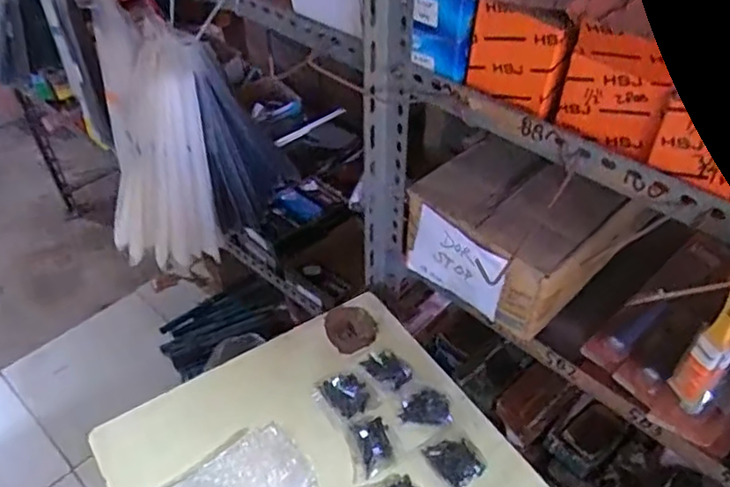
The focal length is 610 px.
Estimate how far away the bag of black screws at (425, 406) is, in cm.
73.4
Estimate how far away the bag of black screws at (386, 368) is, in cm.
77.2
